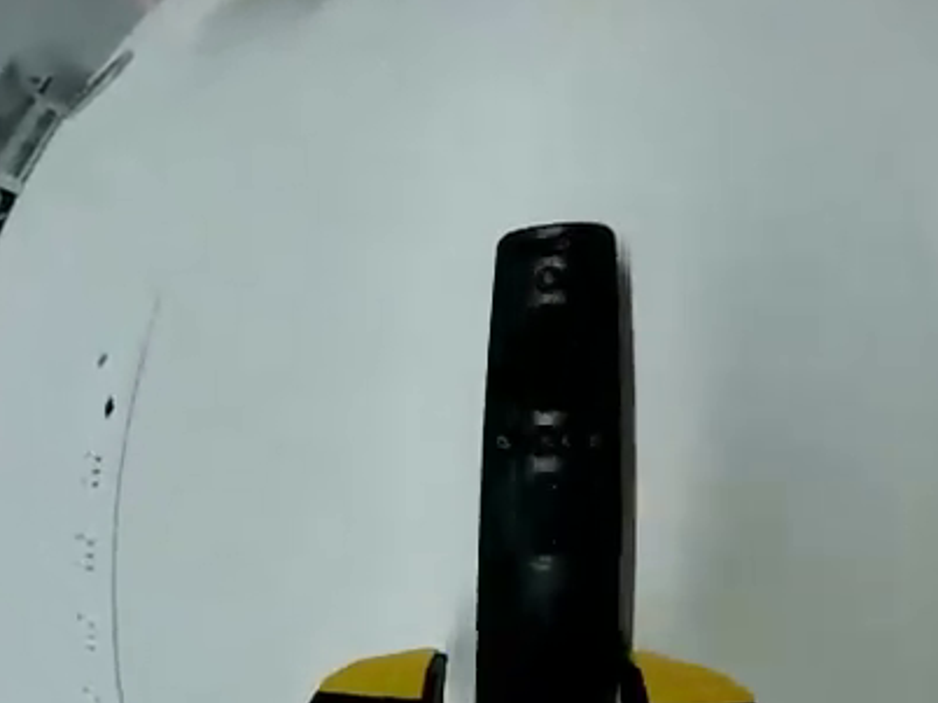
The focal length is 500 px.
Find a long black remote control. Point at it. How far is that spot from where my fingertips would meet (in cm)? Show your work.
Where the fingertips would meet: pixel (530, 594), depth ~ 12.4 cm
Long black remote control: pixel (549, 655), depth ~ 12.1 cm
Ahead = object depth - fingertip depth = 12.1 - 12.4 = -0.3 cm
Right of the fingertips ~ 0.5 cm
Down from the fingertips ~ 1.7 cm
Total distance = sqrt(ahead**2 + right**2 + down**2) = sqrt((-0.3)**2 + 0.5**2 + 1.7**2) = 1.8 cm
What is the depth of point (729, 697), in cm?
7.9
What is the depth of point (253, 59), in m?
0.25
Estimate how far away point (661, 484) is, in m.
0.14
